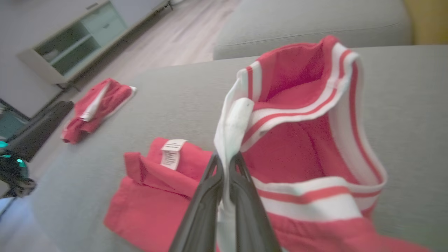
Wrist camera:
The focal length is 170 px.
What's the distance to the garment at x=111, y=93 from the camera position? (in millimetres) Roughly 433 millimetres.
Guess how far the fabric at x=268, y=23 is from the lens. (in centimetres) It's about 51.4 centimetres away.
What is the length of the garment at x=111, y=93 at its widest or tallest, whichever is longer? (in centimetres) Around 18.9 centimetres, longest side.
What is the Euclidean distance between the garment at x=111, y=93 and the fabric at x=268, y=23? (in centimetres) That's roughly 48.9 centimetres.
